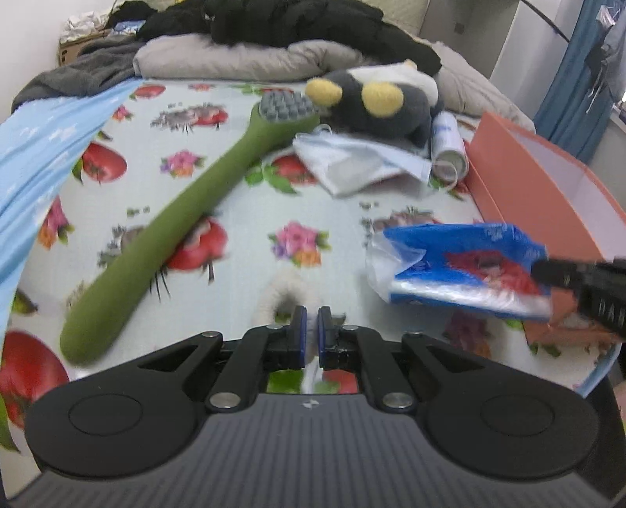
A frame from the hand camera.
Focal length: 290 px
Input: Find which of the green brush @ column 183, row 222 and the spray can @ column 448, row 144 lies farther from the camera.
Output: the spray can
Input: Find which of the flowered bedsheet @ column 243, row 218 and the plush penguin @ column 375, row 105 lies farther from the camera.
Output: the plush penguin
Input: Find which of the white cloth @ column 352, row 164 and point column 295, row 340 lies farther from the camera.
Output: the white cloth @ column 352, row 164
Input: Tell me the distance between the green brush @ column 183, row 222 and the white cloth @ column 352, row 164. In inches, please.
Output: 7.7 in
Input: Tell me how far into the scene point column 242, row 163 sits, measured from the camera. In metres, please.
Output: 0.311 m
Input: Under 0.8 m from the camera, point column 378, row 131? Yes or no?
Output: yes
